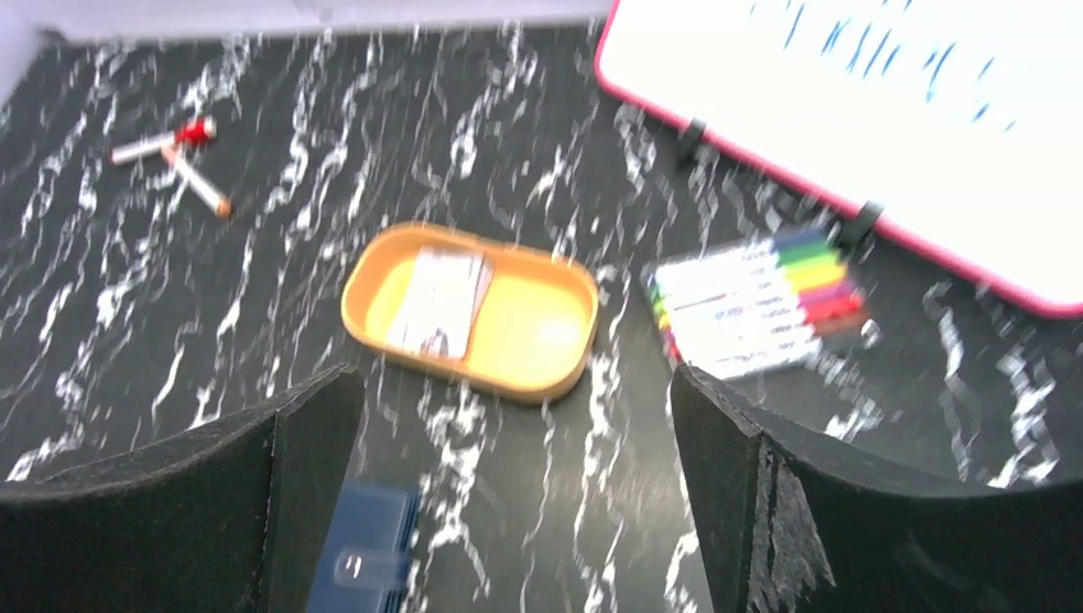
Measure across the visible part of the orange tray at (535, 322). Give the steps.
Physical size ~ 11.0 cm
Opposite edges: (449, 378), (491, 242)
Size in pixels = sqrt((491 - 449)**2 + (378 - 242)**2) = 142 px
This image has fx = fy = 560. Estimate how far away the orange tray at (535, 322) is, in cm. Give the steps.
Distance from the camera = focal length * physical size / size in pixels = 560 * 11.0 / 142 = 43.4 cm
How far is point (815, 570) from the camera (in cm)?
7.4
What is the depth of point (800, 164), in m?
0.43
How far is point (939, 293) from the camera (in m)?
0.41
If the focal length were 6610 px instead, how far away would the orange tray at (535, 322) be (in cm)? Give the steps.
Distance from the camera = focal length * physical size / size in pixels = 6610 * 11.0 / 142 = 512.0 cm
